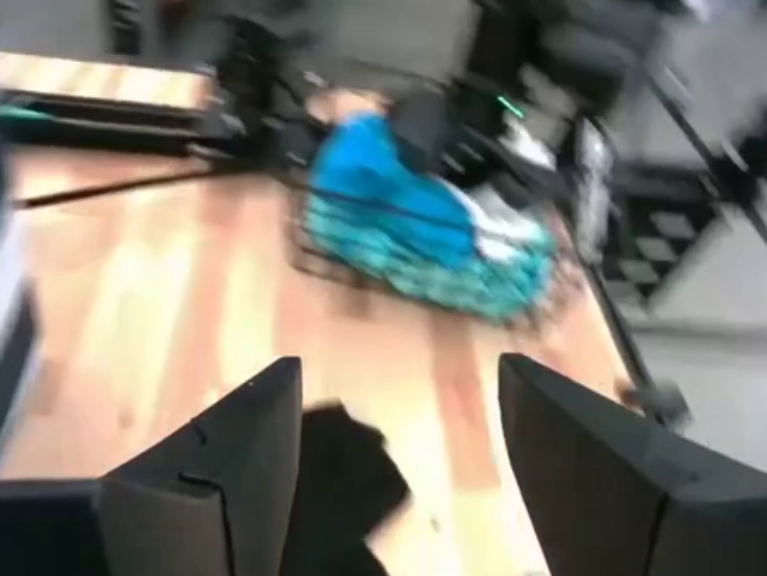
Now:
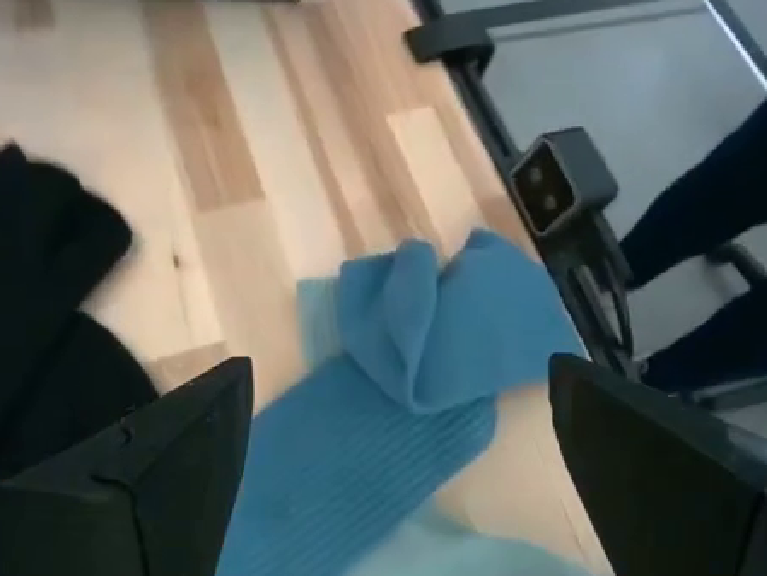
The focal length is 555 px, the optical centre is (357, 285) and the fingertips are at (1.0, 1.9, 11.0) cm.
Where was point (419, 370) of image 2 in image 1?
out of view
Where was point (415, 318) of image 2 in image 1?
out of view
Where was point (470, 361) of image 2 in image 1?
out of view
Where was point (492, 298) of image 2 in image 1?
out of view
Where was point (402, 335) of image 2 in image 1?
out of view
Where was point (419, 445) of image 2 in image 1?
out of view
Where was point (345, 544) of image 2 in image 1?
out of view
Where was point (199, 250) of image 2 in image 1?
[452, 520]
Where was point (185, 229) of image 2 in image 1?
[443, 500]
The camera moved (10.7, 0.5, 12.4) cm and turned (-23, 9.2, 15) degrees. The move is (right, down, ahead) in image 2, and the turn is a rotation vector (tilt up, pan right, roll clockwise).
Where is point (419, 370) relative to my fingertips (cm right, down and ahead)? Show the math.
Same point in image 1: out of view, so can't triangulate
Depth ≈ 26.4 cm
Right of the camera = (x − centre x) × depth / focal length = (419 − 357) × 26.4 / 555 = 2.9 cm
Down from the camera = (y − centre y) × depth / focal length = (370 − 285) × 26.4 / 555 = 4.0 cm
Offset = (right, down, depth) − fingertips = (2.9, 4.0, 26.4) − (1.0, 1.9, 11.0) = (1.9, 2.1, 15.4) cm
If I closed now, would that point be between the fingertips? no
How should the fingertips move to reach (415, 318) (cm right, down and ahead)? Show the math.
Same point in image 1: out of view, so can't triangulate
Depth ≈ 25.9 cm
Right of the camera = (x − centre x) × depth / focal length = (415 − 357) × 25.9 / 555 = 2.7 cm
Down from the camera = (y − centre y) × depth / focal length = (318 − 285) × 25.9 / 555 = 1.5 cm
Offset = (right, down, depth) − fingertips = (2.7, 1.5, 25.9) − (1.0, 1.9, 11.0) = (1.7, -0.4, 14.9) cm
If I closed now, would that point be between the fingertips? no
